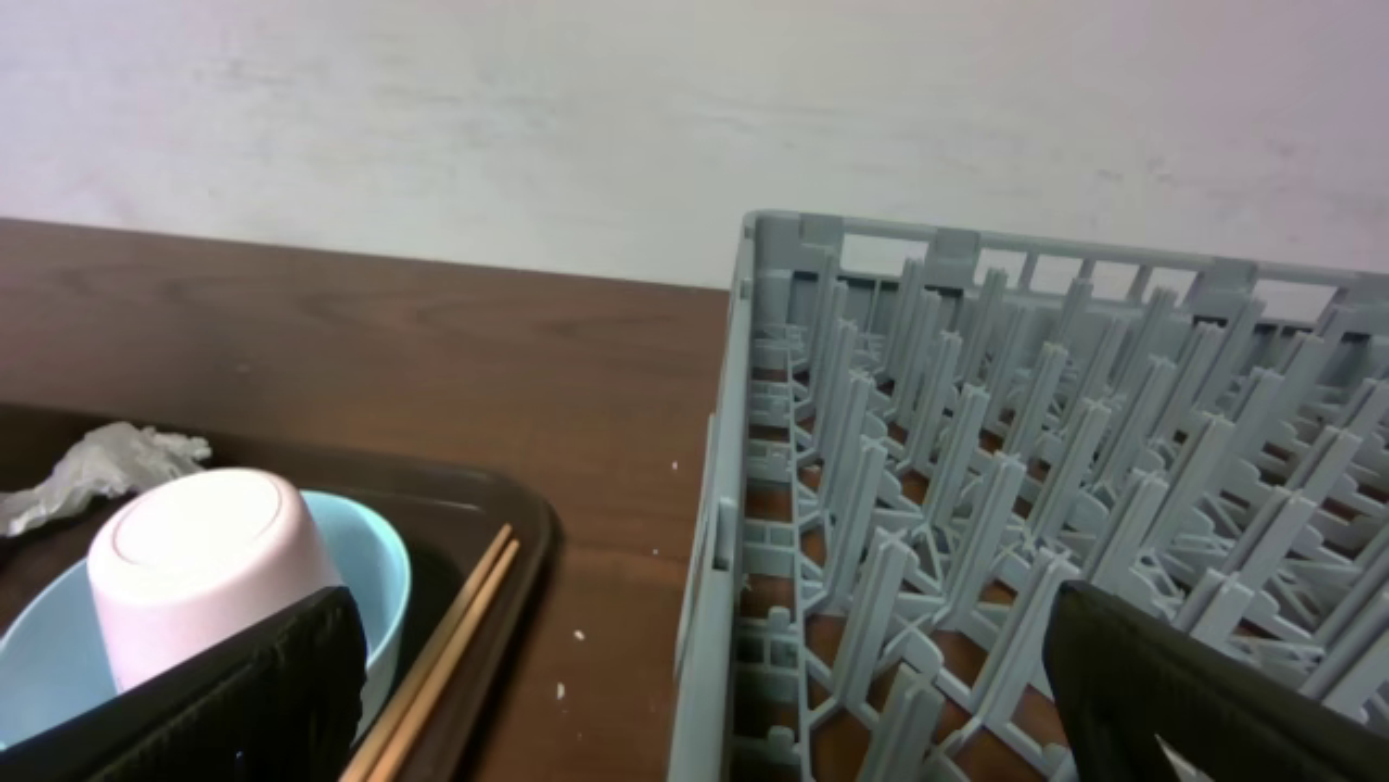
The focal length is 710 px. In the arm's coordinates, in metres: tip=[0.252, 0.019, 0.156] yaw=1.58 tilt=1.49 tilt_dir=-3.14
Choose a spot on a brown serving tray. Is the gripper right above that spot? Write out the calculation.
Brown serving tray: at (445, 502)
Where the gripper would land: below the image
Offset right in the image ≈ -0.118 m
Offset up in the image ≈ 0.218 m
Image right, in the arm's axes = (cos(yaw), sin(yaw)) = (cos(1.58), sin(1.58)) = (-0.009, 1.000)
Image up, in the arm's axes = (-sin(yaw), cos(yaw)) = (-1.000, -0.009)
Move = offset right * image right + offset up * image up = -0.118 * (-0.009, 1.000) + 0.218 * (-1.000, -0.009) = (-0.217, -0.120) m
Target = tip + move = (0.252, 0.019) + (-0.217, -0.120) = (0.035, -0.101) m
Distance to move = sqrt((-0.217)^2 + (-0.120)^2) = 0.248 m
Lined up (within 0.02 m)? 0.248 >= 0.02, so no
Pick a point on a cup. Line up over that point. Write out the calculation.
Cup: at (209, 555)
Where the gripper would land: below the image
Offset right in the image ≈ -0.137 m
Offset up in the image ≈ 0.087 m
Image right, in the arm's axes = (cos(yaw), sin(yaw)) = (cos(1.58), sin(1.58)) = (-0.009, 1.000)
Image up, in the arm's axes = (-sin(yaw), cos(yaw)) = (-1.000, -0.009)
Move = offset right * image right + offset up * image up = -0.137 * (-0.009, 1.000) + 0.087 * (-1.000, -0.009) = (-0.086, -0.138) m
Target = tip + move = (0.252, 0.019) + (-0.086, -0.138) = (0.166, -0.119) m
Distance to move = sqrt((-0.086)^2 + (-0.138)^2) = 0.163 m
Lined up before moving (within 0.02 m)? 0.163 >= 0.02, so no
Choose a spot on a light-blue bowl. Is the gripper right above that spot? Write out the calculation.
Light-blue bowl: at (55, 672)
Where the gripper would land: below the image
Offset right in the image ≈ -0.194 m
Offset up in the image ≈ 0.081 m
Image right, in the arm's axes = (cos(yaw), sin(yaw)) = (cos(1.58), sin(1.58)) = (-0.009, 1.000)
Image up, in the arm's axes = (-sin(yaw), cos(yaw)) = (-1.000, -0.009)
Move = offset right * image right + offset up * image up = -0.194 * (-0.009, 1.000) + 0.081 * (-1.000, -0.009) = (-0.079, -0.195) m
Target = tip + move = (0.252, 0.019) + (-0.079, -0.195) = (0.173, -0.176) m
Distance to move = sqrt((-0.079)^2 + (-0.195)^2) = 0.210 m
Lined up (within 0.02 m)? 0.210 >= 0.02, so no
